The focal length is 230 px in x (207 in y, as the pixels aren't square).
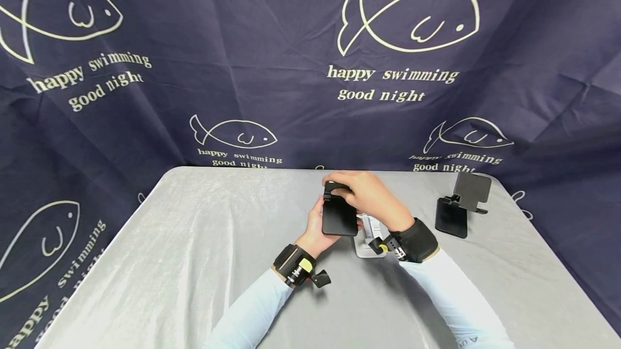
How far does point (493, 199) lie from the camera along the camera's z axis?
0.625 metres

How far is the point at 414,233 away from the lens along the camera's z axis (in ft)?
1.114

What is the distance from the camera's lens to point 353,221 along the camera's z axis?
17.91 inches

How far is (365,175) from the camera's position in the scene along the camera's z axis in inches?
15.00

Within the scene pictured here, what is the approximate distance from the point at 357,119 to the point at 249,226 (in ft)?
1.278

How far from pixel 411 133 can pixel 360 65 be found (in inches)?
9.88

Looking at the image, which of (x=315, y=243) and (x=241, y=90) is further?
(x=241, y=90)

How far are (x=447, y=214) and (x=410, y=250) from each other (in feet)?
1.024

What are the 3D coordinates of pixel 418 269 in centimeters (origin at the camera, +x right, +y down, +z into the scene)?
(16.1, 16.3, 34.8)

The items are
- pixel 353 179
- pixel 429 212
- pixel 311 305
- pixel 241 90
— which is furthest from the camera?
pixel 429 212

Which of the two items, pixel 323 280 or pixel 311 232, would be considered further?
pixel 311 232

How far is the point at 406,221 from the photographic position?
357mm

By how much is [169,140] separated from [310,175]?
42.9 centimetres

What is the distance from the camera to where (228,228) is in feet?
1.804

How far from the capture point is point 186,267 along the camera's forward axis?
47.4 cm

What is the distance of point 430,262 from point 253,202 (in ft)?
1.446

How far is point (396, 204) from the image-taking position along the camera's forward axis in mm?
362

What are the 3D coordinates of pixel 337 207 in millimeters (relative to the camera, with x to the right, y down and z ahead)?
(49, 78, 475)

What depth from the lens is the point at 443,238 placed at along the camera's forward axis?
0.538 m

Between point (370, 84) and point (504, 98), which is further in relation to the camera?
point (504, 98)

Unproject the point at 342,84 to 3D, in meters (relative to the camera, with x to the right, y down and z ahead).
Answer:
(0.060, -0.206, 0.470)

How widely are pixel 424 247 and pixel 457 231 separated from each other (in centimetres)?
28.5

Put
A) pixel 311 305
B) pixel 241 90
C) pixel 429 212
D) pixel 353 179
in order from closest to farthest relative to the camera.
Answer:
pixel 353 179, pixel 311 305, pixel 241 90, pixel 429 212
